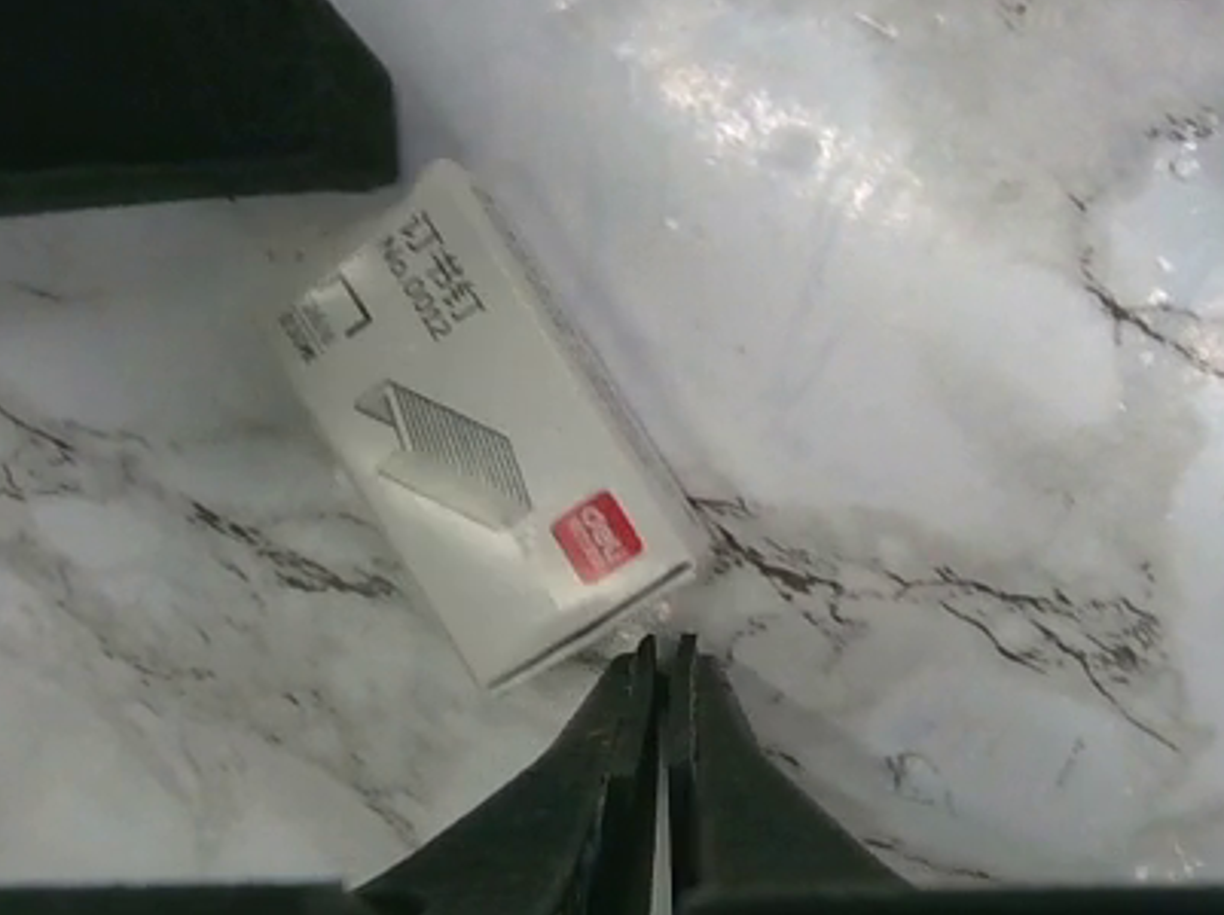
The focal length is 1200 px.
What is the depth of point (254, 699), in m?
0.164
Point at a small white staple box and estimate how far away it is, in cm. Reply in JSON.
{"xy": [496, 455], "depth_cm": 14.2}
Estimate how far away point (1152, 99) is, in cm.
13.7
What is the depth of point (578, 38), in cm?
14.7
